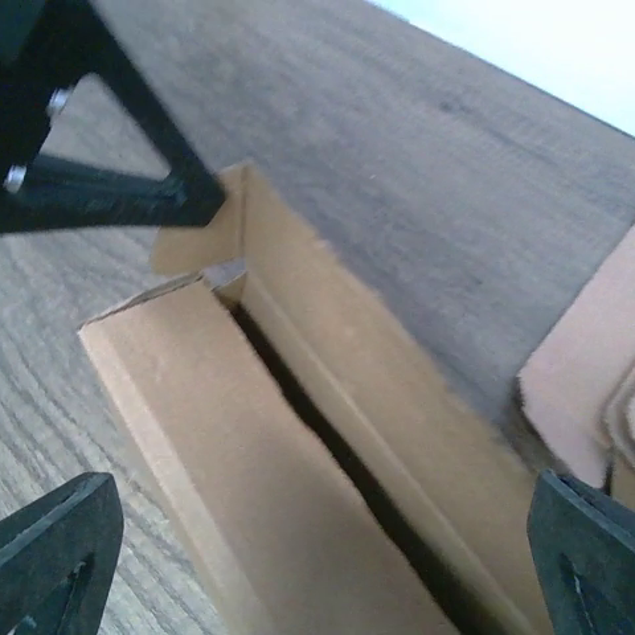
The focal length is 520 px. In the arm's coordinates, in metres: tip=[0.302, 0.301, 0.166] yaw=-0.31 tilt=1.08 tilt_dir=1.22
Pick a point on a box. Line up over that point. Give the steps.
Box: at (259, 499)
Going straight down, the gripper lands at: (306, 569)
Error right in the picture ≈ -0.015 m
Error up in the picture ≈ 0.019 m
Picture right, in the arm's axes = (cos(yaw), sin(yaw)) = (cos(-0.31), sin(-0.31)) = (0.952, -0.305)
Picture up, in the arm's axes = (-sin(yaw), cos(yaw)) = (0.305, 0.952)
Move = error right · picture right + error up · picture up = -0.015 · (0.952, -0.305) + 0.019 · (0.305, 0.952) = (-0.008, 0.023) m
New position = tip + move = (0.302, 0.301) + (-0.008, 0.023) = (0.294, 0.324) m
Distance to move = √((-0.008)² + 0.023²) = 0.024 m
Lined up before moving (within 0.02 m)? 0.024 ≥ 0.02, so no
